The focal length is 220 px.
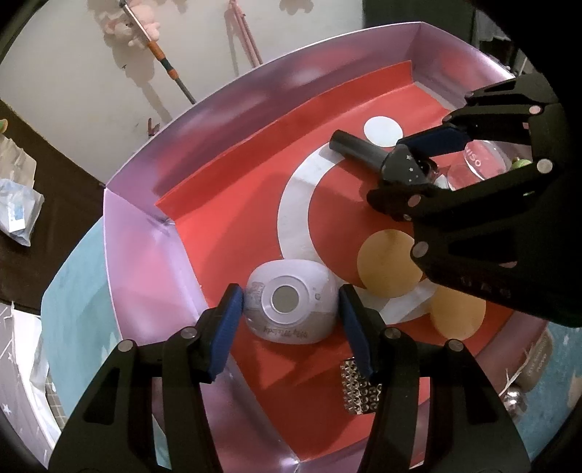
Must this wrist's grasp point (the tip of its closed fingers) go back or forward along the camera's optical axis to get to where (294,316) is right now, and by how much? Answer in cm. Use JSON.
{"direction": "back", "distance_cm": 2.9}

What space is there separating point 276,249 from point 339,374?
87mm

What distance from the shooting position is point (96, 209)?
81.3 cm

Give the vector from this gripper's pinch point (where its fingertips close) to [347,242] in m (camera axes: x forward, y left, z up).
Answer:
(0.005, -0.036, 0.029)

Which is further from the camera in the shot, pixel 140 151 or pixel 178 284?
pixel 178 284

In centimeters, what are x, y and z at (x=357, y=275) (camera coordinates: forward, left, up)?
(12.7, -4.1, -2.6)

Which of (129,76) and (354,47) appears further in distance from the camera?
(129,76)

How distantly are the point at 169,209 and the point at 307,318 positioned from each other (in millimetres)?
126

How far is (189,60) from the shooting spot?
2.322 ft

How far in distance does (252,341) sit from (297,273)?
55mm

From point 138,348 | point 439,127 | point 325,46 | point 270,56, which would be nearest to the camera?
point 138,348

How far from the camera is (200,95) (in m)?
0.89

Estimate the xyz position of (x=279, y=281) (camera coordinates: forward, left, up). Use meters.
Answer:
(0.110, 0.005, -0.024)

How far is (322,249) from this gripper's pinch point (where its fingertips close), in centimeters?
3.3

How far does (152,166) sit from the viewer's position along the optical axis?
0.13 m

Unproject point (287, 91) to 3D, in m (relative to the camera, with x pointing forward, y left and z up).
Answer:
(0.137, 0.001, 0.100)

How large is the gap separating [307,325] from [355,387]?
40 millimetres

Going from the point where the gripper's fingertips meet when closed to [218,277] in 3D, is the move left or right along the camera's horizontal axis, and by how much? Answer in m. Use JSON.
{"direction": "left", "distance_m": 0.048}

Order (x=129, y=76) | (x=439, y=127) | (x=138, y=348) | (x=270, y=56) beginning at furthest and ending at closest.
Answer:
(x=270, y=56)
(x=129, y=76)
(x=439, y=127)
(x=138, y=348)

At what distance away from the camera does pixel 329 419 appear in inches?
3.85

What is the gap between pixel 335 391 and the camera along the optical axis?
0.342 feet

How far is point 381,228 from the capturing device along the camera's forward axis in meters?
0.13

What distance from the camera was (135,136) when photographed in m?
0.87

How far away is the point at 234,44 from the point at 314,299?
3.741 feet

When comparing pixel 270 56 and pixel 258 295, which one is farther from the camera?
pixel 270 56

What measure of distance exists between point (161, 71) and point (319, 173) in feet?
3.39

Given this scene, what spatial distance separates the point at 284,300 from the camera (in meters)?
0.11
